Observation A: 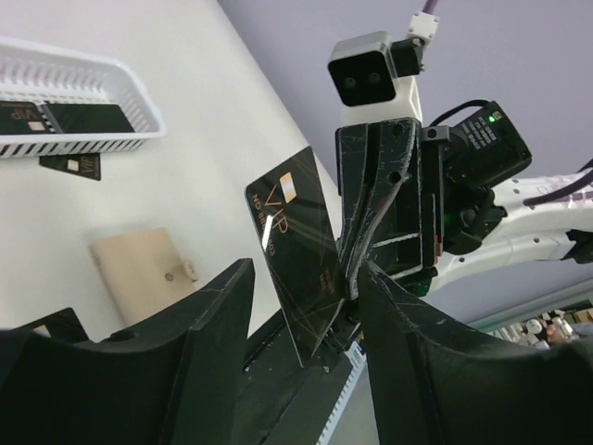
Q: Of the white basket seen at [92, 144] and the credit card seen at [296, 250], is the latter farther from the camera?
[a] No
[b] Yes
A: a
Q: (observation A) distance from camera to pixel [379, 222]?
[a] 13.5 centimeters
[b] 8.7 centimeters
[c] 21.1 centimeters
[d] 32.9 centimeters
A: c
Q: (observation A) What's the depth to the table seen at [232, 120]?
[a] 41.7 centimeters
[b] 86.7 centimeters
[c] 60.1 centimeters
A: c
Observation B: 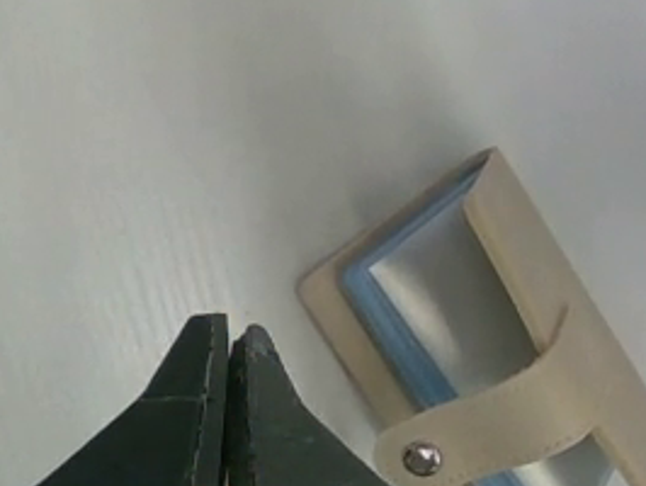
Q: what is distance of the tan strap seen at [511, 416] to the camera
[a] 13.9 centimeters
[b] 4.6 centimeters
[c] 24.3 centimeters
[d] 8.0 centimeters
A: c
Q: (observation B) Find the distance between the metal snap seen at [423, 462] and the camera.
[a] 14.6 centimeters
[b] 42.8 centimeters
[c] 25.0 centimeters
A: c
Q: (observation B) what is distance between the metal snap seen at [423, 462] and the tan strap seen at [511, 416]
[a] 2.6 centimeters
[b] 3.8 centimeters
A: a
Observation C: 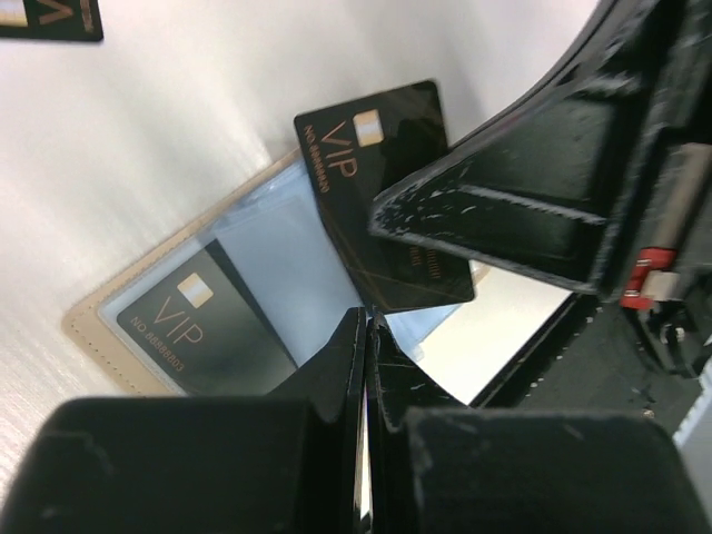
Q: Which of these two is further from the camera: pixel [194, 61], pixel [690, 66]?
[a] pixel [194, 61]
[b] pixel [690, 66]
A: a
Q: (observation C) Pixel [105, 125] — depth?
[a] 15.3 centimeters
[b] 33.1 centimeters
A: a
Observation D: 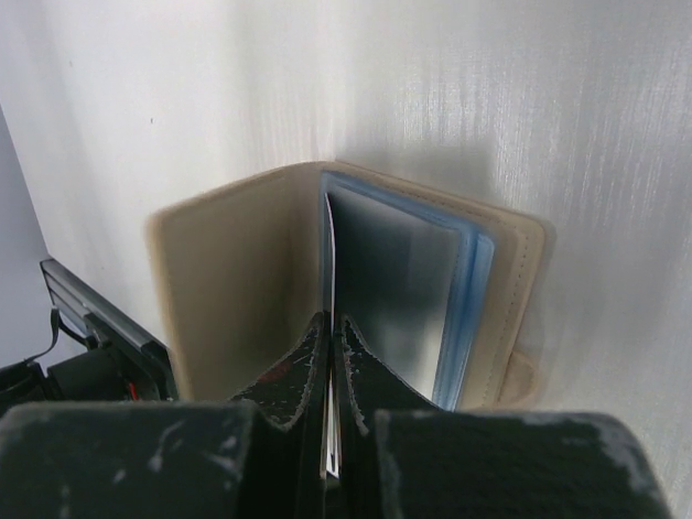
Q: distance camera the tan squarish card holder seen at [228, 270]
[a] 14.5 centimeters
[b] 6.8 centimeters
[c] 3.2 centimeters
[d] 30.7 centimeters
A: a
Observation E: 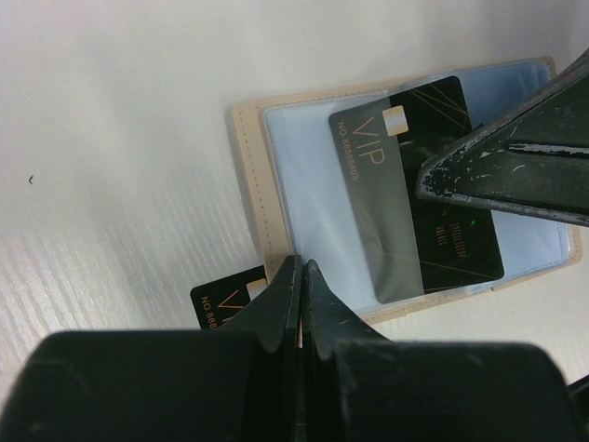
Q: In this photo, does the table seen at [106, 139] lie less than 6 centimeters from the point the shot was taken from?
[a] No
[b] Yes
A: a
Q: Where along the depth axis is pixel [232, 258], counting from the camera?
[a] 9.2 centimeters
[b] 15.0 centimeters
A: b
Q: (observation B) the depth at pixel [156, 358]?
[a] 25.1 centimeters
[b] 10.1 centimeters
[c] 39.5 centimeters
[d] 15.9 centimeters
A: a
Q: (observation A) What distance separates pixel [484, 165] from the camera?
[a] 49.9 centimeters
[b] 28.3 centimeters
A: b
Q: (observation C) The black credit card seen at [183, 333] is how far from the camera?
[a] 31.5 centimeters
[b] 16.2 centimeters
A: b
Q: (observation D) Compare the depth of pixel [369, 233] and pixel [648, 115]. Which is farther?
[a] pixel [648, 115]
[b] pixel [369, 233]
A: b
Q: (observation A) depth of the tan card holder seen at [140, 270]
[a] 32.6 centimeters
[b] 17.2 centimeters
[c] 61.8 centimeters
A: a
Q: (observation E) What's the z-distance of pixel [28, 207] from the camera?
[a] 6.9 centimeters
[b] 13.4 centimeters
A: b
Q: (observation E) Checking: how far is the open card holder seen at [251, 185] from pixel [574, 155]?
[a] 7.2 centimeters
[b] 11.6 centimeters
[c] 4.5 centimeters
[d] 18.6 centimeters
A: b
